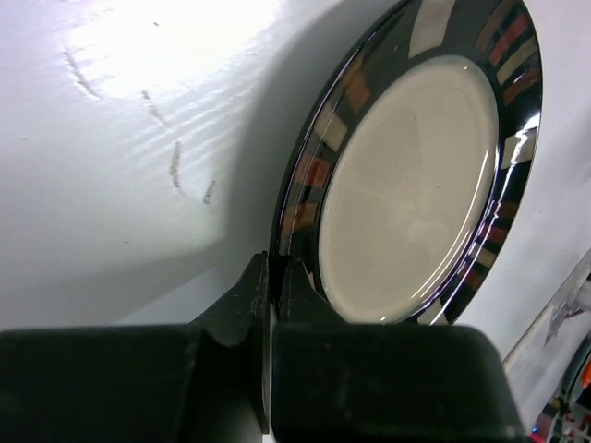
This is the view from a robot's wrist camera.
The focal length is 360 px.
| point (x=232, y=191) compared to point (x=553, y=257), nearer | point (x=232, y=191) |
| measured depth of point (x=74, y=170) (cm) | 10 |
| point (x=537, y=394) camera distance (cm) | 75 |
